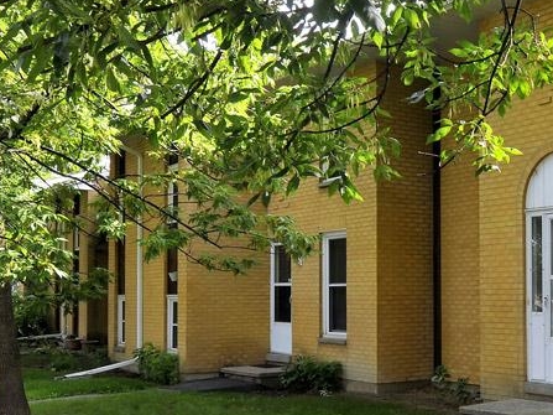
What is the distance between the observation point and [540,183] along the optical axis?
9813 mm

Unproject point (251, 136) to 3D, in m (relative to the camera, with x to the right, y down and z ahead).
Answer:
(-0.18, -0.51, 5.88)

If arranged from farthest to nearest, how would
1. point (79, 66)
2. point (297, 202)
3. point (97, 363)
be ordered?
point (97, 363)
point (297, 202)
point (79, 66)

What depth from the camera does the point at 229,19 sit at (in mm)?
4263

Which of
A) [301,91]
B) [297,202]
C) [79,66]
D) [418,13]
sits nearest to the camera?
[79,66]

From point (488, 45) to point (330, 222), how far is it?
7.37 meters

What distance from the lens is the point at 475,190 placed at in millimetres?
12027

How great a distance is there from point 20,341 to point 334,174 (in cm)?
1928

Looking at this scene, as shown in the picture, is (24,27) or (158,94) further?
(158,94)

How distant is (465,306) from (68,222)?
590 cm

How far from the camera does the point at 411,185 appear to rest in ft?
41.4

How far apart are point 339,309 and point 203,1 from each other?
9.60 metres

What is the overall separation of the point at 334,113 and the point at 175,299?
10.7 metres

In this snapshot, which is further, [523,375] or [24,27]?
[523,375]

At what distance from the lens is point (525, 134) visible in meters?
10.00

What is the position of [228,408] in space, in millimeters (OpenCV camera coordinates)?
(-678, 2817, 11501)

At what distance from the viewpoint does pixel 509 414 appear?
8.76 metres

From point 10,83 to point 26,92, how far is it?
0.35m

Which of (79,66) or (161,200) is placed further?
(161,200)

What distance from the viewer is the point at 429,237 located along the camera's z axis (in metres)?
12.7

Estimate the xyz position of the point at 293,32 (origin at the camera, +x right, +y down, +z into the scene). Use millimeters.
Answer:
(94, -942, 4427)

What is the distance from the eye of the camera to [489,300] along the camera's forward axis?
10256 millimetres

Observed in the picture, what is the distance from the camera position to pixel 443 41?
38.5 ft
